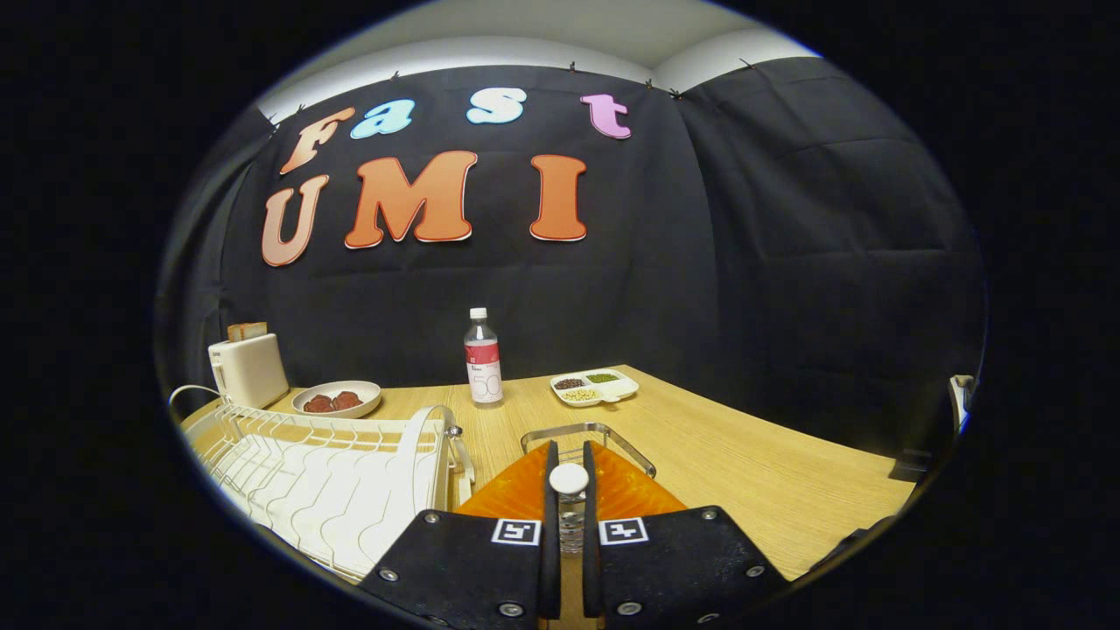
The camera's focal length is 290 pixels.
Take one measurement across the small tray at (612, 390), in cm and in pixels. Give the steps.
True span ≈ 15.2 cm
Edges: (553, 393), (634, 381)
Span in the image = sqrt((634 - 553)^2 + (393 - 381)^2) = 82 px
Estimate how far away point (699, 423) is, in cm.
33.9
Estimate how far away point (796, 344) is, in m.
0.592
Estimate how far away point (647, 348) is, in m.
0.804
